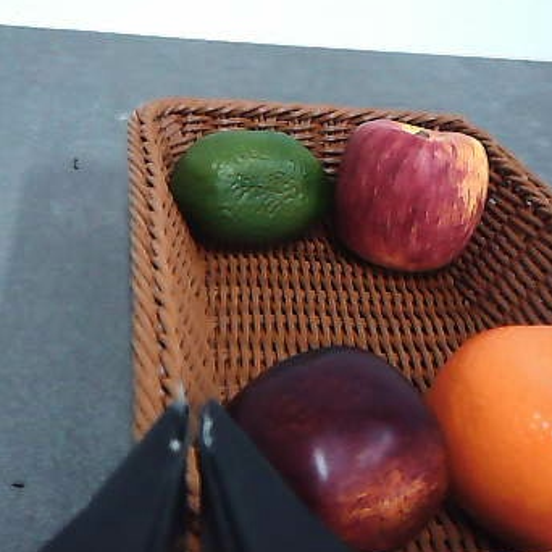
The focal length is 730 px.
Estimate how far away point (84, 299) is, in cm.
34.0
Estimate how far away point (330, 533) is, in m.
0.085
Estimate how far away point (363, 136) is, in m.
0.351
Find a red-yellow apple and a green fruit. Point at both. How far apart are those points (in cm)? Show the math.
Red-yellow apple: at (410, 181), depth ~ 33.2 cm
Green fruit: at (249, 186), depth ~ 34.6 cm
Gap in the image plane ~ 7.2 cm
Depth gap = 34.6 - 33.2 = 1.4 cm
Distance = sqrt(gap in the image plane**2 + depth gap**2) = sqrt(7.2**2 + 1.4**2) = 7.3 cm
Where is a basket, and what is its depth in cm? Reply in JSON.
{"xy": [220, 313], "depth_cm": 32.7}
